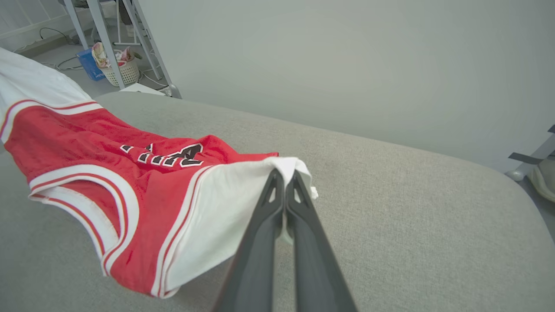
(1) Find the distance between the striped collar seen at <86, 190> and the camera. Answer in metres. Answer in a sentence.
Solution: The striped collar seen at <86, 190> is at a depth of 0.224 metres.
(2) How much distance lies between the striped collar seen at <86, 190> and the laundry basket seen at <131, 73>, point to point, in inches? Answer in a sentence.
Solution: The striped collar seen at <86, 190> and the laundry basket seen at <131, 73> sit about 60.7 inches from each other.
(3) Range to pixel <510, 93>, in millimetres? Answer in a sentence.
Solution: Pixel <510, 93> is at a depth of 409 millimetres.
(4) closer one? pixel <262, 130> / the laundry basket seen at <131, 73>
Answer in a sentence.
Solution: Of pixel <262, 130> and the laundry basket seen at <131, 73>, the lower depth value goes to pixel <262, 130>.
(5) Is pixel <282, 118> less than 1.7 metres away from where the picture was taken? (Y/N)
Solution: Y
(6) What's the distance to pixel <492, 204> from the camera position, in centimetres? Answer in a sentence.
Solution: Seen from the camera, pixel <492, 204> lies at a depth of 31.9 centimetres.
